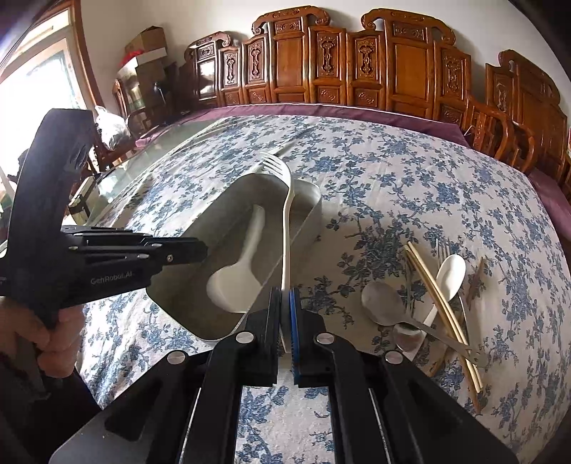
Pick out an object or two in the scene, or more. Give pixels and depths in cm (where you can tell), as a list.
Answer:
- metal spoon [384,303]: 20.1 cm
- white rice paddle [237,275]: 23.5 cm
- white plastic fork [285,221]
- grey metal tray [306,199]: 27.6 cm
- metal fork [443,250]: 23.1 cm
- white spoon [449,275]: 19.7 cm

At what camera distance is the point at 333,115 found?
887 millimetres

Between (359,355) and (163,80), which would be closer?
(359,355)

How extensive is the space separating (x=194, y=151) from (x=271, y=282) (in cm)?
50.6

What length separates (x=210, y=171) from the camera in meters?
0.431

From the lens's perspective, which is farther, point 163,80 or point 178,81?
point 178,81

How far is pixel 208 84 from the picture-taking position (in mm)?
1332

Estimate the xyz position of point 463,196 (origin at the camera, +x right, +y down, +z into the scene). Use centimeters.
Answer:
(32.0, -7.9, 28.9)

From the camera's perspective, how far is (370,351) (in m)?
0.174

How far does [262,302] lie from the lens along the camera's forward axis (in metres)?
0.184

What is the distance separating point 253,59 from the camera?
1078 mm

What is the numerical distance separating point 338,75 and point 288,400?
135.5 cm

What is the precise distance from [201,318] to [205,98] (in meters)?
1.791

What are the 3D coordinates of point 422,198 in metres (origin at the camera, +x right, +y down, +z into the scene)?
(0.221, -0.067, 0.296)

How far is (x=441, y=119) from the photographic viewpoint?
0.803 meters

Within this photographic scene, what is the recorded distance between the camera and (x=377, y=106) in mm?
952

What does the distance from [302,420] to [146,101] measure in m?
2.070
